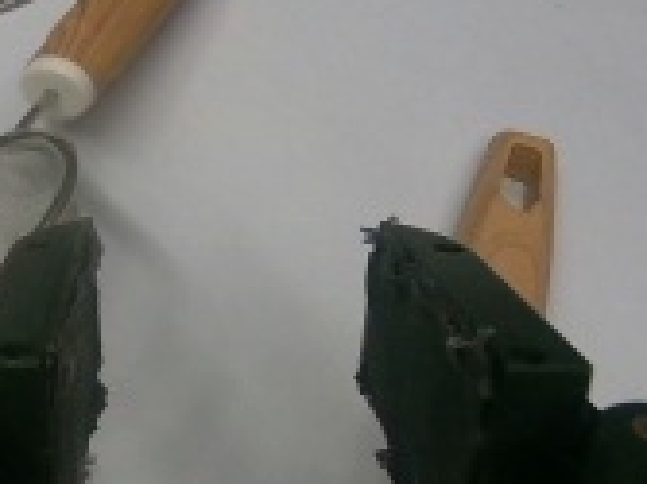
| depth offset the surface at (513,60) relative to the surface at (203,385) | 7.4 centimetres |
| depth at the surface at (110,420) | 17.7 centimetres |
| less depth (the surface at (641,238) vs the surface at (408,454)) | the surface at (408,454) |
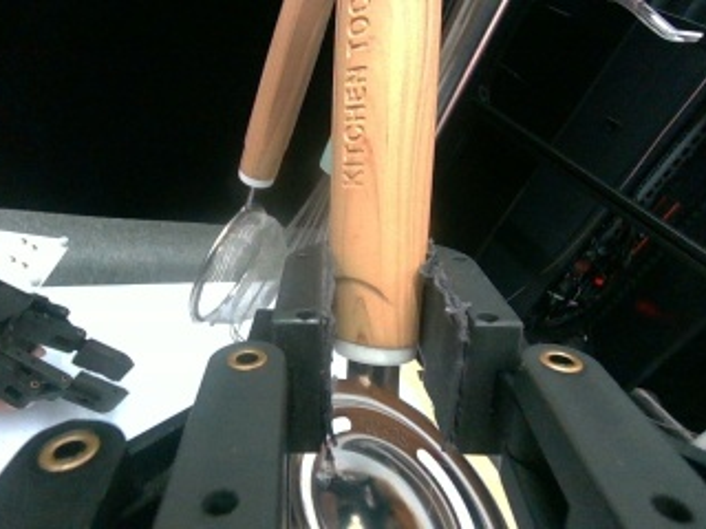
| depth offset the surface at (239,93) relative to the surface at (36,327) | 96.6 centimetres |
| depth at the surface at (393,181) | 9.4 centimetres |
| less depth (the surface at (166,128) vs the surface at (477,408)) | the surface at (477,408) |
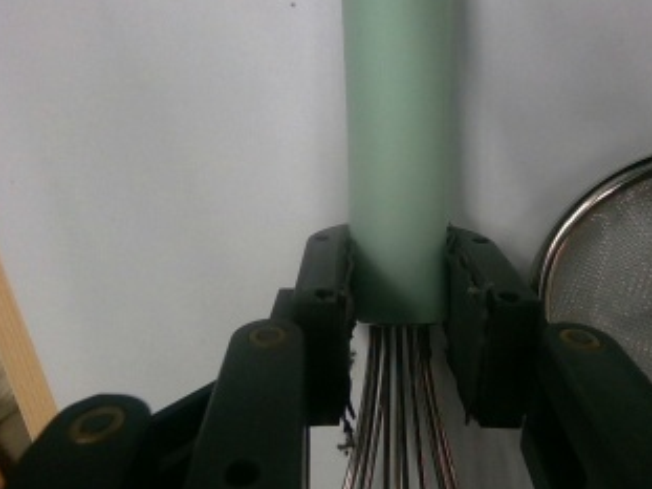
| depth at the surface at (225,122) | 12.9 centimetres |
| less depth (the surface at (579,49) vs the surface at (66,362)) | the surface at (579,49) |
